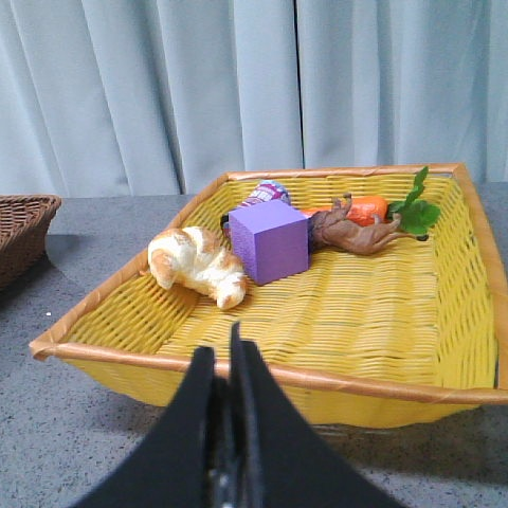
Input: how wide would u say the croissant at <188, 256> is
Use inches. Use a full sentence.
Output: Side to side, the width of the croissant at <188, 256> is about 2.2 in.
Input: How far from the camera would you say the purple block is (inches)? Use a full sentence.
Output: From the look of it, the purple block is 19.3 in from the camera.
Input: Can u tell how long the croissant at <188, 256> is
Use inches. Use a full sentence.
Output: From one end to the other, the croissant at <188, 256> is roughly 3.8 in.
Input: If you measured from the camera, would the yellow basket or the small can at <268, 191> be closer? Use a full sentence.
Output: The nearer to the camera, of the yellow basket and the small can at <268, 191>, is the yellow basket.
Input: Say the depth of the croissant at <188, 256>. Use inches. Use a full sentence.
Output: The depth of the croissant at <188, 256> is 18.4 in.
